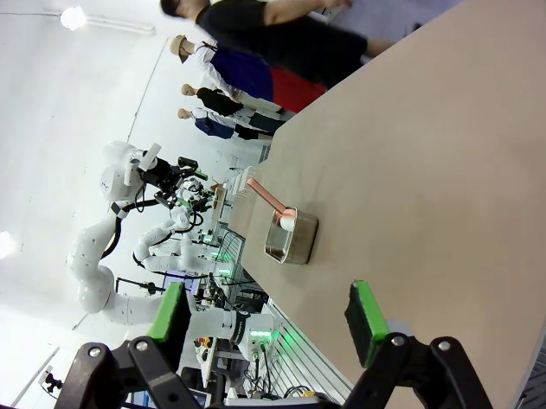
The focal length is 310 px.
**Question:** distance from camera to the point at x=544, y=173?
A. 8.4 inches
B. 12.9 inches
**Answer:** A

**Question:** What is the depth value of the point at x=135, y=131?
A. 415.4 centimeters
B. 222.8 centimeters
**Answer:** A

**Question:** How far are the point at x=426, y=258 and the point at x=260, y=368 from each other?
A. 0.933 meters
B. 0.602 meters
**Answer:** A

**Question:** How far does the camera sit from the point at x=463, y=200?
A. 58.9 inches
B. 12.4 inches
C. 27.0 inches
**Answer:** B

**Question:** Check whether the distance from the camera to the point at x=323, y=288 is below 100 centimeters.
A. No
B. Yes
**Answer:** B

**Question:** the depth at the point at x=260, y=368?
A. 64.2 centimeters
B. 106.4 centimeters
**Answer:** B

